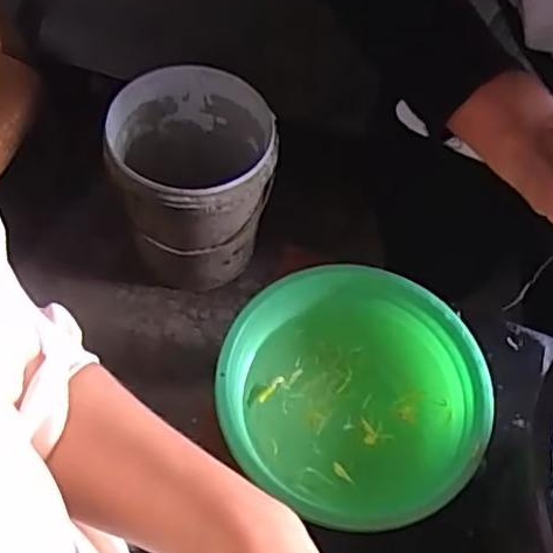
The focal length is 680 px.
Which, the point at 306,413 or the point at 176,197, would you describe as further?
the point at 176,197

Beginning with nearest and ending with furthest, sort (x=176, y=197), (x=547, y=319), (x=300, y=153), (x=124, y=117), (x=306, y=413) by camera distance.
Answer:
(x=306, y=413) < (x=547, y=319) < (x=176, y=197) < (x=124, y=117) < (x=300, y=153)

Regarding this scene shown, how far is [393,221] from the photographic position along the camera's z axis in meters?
1.473

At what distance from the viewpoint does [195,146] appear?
4.674 ft

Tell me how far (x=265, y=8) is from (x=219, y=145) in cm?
32.0

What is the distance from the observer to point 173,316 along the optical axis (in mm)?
1431

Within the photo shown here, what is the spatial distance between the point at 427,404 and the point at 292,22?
0.805 metres

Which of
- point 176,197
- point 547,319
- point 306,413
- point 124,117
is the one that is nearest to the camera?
point 306,413

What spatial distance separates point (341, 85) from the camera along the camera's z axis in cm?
128.2

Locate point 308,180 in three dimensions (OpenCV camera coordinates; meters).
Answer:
(0.071, -0.211, 1.508)

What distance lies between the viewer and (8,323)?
0.994ft

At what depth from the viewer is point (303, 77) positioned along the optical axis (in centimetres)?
130.2

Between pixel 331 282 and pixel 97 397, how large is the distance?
1.083ft

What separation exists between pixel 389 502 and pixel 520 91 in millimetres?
333

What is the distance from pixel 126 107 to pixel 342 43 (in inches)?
15.80

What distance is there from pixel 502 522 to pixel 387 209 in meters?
0.940

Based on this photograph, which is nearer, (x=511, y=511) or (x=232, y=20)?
(x=511, y=511)

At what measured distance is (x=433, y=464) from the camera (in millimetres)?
579

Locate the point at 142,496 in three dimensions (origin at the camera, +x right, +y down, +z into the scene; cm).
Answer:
(-6.0, 9.9, 30.6)

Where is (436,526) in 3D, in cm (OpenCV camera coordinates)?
(14.8, 23.1, 62.3)

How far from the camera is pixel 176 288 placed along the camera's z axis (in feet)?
4.716

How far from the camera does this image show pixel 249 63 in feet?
4.420

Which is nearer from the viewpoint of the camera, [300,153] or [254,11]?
[254,11]
